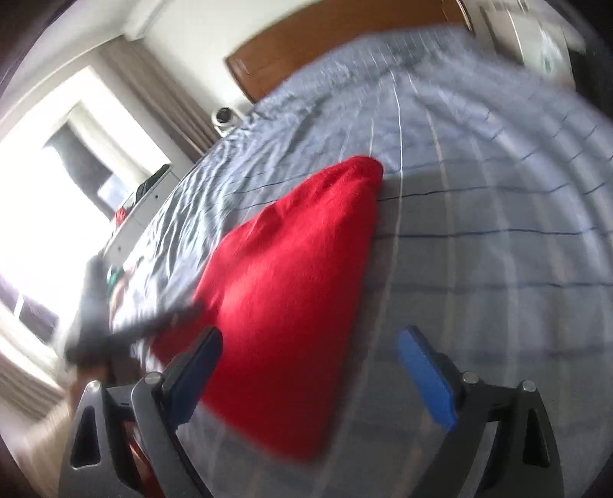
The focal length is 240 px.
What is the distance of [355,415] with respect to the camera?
0.130m

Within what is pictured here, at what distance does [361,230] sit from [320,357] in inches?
4.23

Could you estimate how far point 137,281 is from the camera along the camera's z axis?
1.681 feet

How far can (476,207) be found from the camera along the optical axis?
0.173 m

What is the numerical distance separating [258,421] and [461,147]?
0.347m

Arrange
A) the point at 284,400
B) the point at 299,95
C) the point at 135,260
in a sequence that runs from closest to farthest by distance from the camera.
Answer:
1. the point at 284,400
2. the point at 135,260
3. the point at 299,95

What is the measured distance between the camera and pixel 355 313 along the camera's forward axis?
177mm

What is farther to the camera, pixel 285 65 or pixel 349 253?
pixel 285 65

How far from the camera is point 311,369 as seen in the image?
5.36 inches

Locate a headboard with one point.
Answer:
(307,50)

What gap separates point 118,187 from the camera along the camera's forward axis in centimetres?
199.7

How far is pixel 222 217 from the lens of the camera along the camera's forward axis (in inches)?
16.27

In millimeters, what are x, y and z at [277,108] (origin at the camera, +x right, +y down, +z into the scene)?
(-155, -781, 998)

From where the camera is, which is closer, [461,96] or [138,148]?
[461,96]

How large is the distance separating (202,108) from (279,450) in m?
2.775

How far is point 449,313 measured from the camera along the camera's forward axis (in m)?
0.141

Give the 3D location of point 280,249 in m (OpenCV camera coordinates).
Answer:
(-0.025, -0.012, 0.214)

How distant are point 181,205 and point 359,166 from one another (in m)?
0.642
